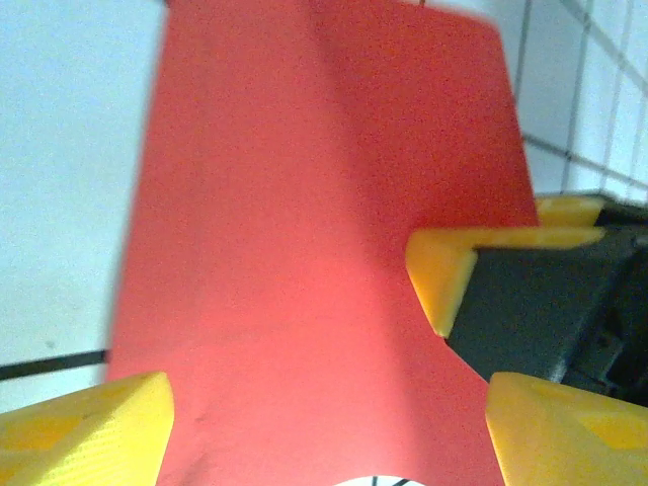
Can you measure the spot at (204, 431) to the spot at (623, 142)? (Unit: inches) Don't use digits.

Nineteen inches

Tell me which of the spot at (181, 390) and the spot at (623, 142) sits nearer to the lens.

The spot at (181, 390)

Find the distance between the spot at (553, 315) and the camera. (Unit: inches) Don't use digits.

Four inches

From the camera's point of view, how much farther is the spot at (565, 96) than the spot at (42, 134)? (Unit: inches) Don't use digits.

Eight inches

Estimate how far from the lens the spot at (204, 431) is. (Unit: inches) Don't use digits.

Five inches

How far into the scene is the spot at (381, 141), counting from the camera? (Unit: inches) Don't use digits.

Six inches

